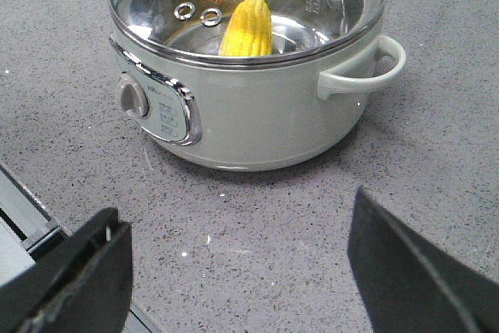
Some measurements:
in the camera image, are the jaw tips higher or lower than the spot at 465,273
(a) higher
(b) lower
a
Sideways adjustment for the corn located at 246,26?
Right: 1.2 cm
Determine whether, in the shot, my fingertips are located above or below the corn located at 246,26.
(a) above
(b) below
b
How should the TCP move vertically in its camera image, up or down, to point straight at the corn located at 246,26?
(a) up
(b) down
a
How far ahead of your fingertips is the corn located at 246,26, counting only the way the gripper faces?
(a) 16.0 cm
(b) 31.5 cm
b
